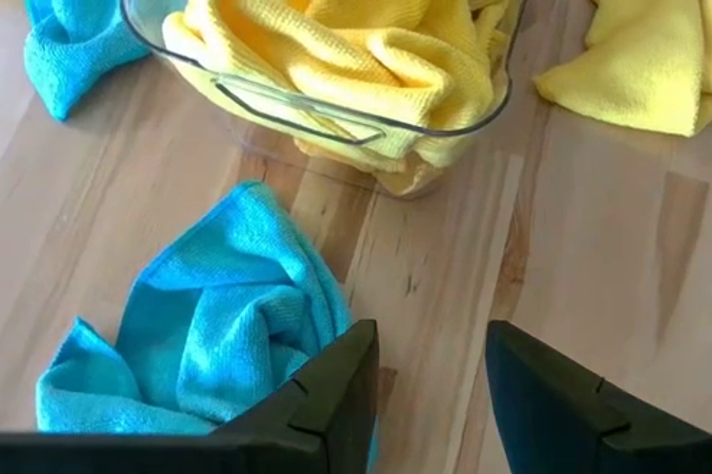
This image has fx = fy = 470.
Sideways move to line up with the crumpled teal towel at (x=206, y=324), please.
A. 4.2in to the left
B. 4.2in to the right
A. 4.2in to the left
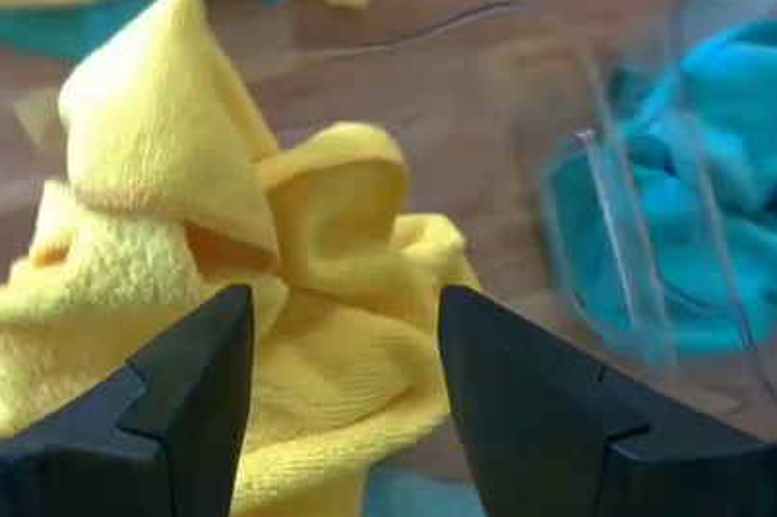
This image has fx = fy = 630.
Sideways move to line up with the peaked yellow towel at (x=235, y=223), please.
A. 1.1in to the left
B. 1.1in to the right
A. 1.1in to the left
